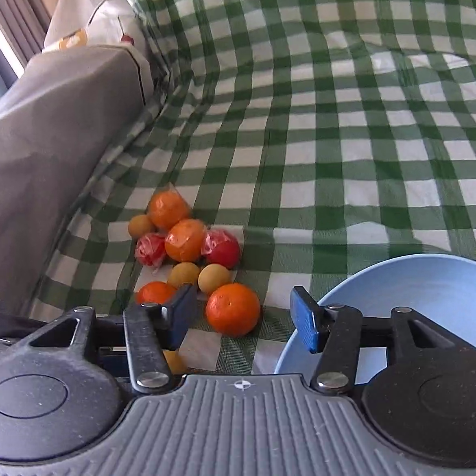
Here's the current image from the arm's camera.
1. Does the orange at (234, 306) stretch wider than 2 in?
no
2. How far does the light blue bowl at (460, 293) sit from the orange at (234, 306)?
~6.6 in
